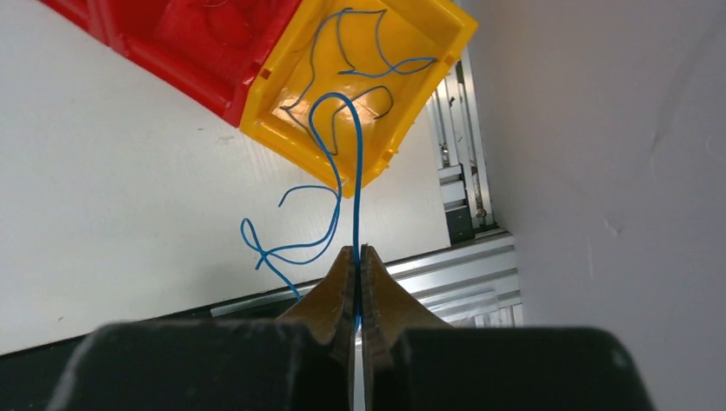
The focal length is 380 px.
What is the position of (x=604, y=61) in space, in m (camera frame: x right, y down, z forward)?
(0.143, -0.085, 0.221)

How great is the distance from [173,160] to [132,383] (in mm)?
387

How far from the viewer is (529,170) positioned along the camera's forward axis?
347mm

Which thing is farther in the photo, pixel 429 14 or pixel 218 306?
pixel 218 306

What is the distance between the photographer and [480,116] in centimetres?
41.6

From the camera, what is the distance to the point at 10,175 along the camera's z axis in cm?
36.4

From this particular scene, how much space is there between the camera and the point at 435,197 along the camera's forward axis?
40.2 cm

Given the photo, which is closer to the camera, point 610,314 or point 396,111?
point 610,314

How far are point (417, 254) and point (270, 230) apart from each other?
0.16 m

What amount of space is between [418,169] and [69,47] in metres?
0.35

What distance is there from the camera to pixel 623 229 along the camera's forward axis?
0.24m

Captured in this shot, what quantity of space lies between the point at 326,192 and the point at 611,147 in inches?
9.87

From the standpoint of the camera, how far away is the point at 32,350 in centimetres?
36.2

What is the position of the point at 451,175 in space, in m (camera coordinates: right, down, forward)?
(0.100, -0.034, 0.423)

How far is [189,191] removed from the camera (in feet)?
1.25

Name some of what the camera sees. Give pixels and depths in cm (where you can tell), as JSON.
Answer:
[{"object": "thin blue wire", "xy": [335, 141]}, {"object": "aluminium frame rail", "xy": [462, 266], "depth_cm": 42.6}, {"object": "yellow bin", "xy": [401, 126], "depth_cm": 30.5}]

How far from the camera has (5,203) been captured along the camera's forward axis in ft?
1.22

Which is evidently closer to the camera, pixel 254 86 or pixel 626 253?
pixel 626 253
